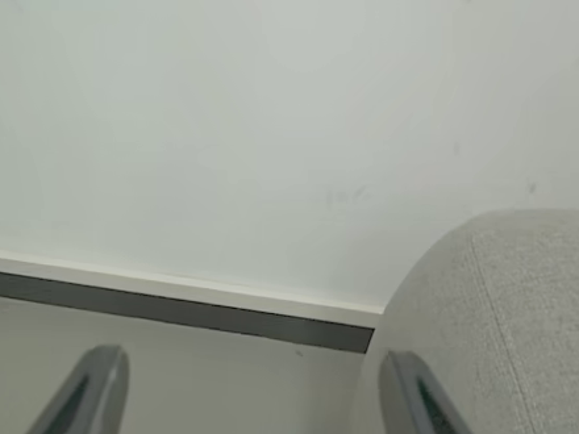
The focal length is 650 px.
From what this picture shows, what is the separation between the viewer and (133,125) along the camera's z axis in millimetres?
690

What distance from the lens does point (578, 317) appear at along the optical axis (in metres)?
0.330

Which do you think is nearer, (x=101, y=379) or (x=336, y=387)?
(x=101, y=379)

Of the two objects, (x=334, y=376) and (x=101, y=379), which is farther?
(x=334, y=376)

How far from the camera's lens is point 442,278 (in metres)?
0.419

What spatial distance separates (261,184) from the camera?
2.330ft

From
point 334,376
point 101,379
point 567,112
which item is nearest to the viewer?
point 101,379

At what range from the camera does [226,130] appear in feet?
2.249

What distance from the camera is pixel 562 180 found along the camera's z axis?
683 millimetres

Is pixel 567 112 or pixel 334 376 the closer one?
pixel 567 112

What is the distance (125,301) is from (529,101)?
50.4 cm

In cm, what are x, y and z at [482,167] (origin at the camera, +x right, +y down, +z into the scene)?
(19.6, -4.9, 68.4)

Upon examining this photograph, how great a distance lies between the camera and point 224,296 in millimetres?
767

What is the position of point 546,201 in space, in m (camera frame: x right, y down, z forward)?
(0.267, -0.014, 0.694)

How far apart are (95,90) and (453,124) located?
1.187 ft

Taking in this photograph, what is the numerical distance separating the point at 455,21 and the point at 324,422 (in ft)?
1.381

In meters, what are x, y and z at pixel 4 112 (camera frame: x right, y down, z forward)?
(-0.304, -0.110, 0.694)

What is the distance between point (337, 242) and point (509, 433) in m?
0.458

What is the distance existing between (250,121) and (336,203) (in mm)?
126

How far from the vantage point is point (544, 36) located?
2.043 ft

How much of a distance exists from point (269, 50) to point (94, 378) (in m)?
0.583

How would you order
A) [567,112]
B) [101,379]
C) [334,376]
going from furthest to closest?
1. [334,376]
2. [567,112]
3. [101,379]

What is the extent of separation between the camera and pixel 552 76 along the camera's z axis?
63.9 centimetres
